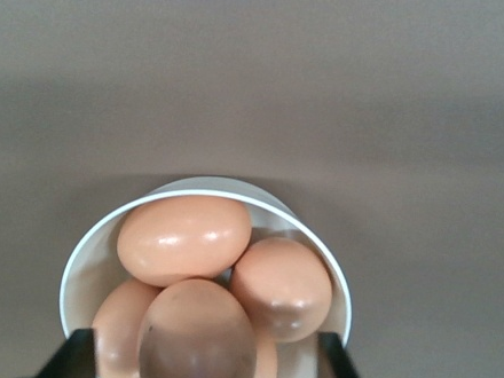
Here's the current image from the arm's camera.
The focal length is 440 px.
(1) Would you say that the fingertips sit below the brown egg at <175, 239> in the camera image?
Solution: yes
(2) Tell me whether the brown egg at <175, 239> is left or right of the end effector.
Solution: left
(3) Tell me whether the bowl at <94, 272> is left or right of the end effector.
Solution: left
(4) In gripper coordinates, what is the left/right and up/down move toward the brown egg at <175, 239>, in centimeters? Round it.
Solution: left by 1 centimeter, then up by 4 centimeters
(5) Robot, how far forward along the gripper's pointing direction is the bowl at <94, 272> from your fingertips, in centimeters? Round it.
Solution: roughly 3 centimeters
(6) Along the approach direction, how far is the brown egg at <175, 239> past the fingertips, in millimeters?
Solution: roughly 14 millimeters
